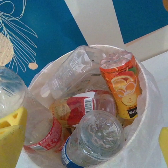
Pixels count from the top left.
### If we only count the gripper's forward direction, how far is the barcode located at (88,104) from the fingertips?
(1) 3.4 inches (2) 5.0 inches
2

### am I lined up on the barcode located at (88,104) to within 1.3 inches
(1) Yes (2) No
2

